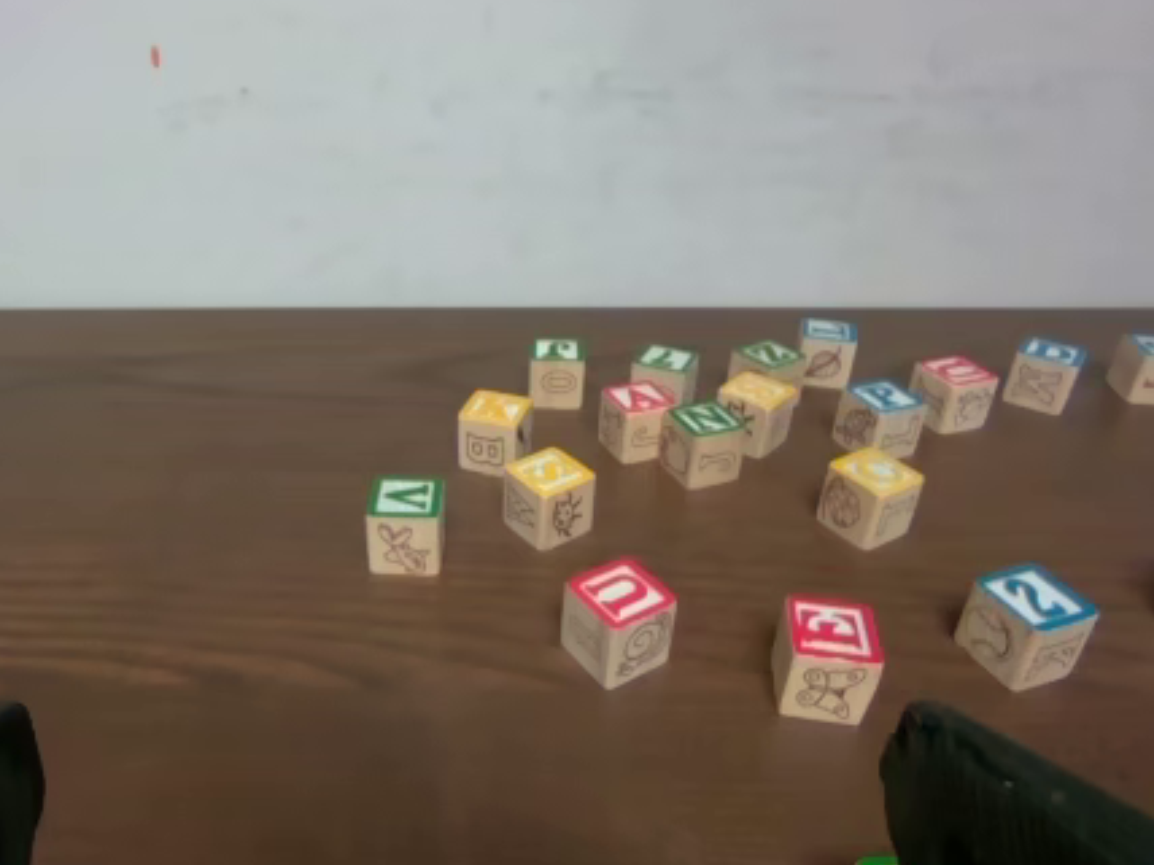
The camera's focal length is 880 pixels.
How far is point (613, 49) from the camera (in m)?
0.535
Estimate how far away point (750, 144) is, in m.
0.563
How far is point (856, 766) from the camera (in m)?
0.288
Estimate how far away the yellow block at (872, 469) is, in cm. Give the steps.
True size ≈ 2.8 cm
Edge pixels: (849, 456), (907, 489)
Size in the image = sqrt((907 - 849)^2 + (489 - 456)^2) = 67 px
Distance = focal length * true size / size in the image = 880 * 2.8 / 67 = 36.8 cm
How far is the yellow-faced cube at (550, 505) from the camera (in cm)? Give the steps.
True size ≈ 4.4 cm
Edge pixels: (550, 448), (550, 548)
Size in the image = 548 - 448 = 100 px
Distance = focal length * true size / size in the image = 880 * 4.4 / 100 = 38.7 cm
